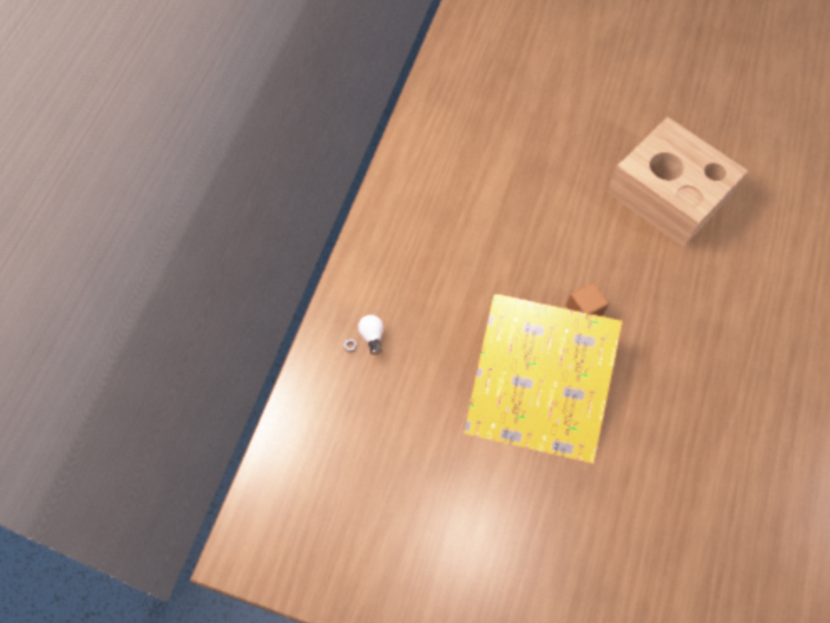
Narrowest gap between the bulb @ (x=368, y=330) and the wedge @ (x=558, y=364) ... 10.6 centimetres
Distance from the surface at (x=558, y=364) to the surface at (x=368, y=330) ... 20.7 centimetres
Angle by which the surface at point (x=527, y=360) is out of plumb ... 72 deg
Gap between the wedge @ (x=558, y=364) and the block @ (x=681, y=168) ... 15.6 centimetres
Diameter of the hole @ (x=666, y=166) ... 4.0 centimetres
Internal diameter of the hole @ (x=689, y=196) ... 3.1 centimetres
